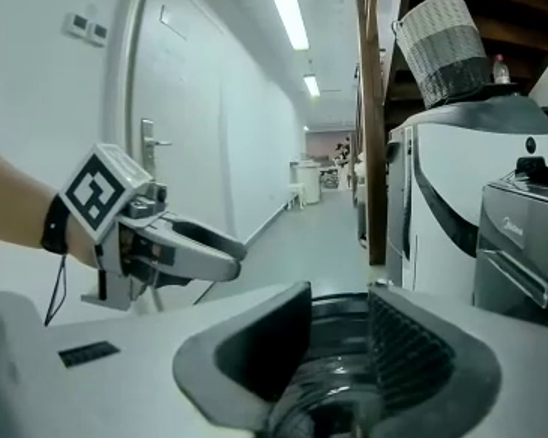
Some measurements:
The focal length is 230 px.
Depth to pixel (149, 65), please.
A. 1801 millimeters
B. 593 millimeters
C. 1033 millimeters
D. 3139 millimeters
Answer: C
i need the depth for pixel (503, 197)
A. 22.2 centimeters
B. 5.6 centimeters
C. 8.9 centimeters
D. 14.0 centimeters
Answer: A
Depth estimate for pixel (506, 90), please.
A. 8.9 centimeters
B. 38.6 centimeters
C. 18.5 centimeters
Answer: B
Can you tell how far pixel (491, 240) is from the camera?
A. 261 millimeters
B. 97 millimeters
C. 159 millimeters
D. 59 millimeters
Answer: A
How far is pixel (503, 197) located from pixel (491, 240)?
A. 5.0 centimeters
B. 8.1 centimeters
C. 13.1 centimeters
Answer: B
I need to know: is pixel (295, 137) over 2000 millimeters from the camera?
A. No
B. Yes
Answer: B
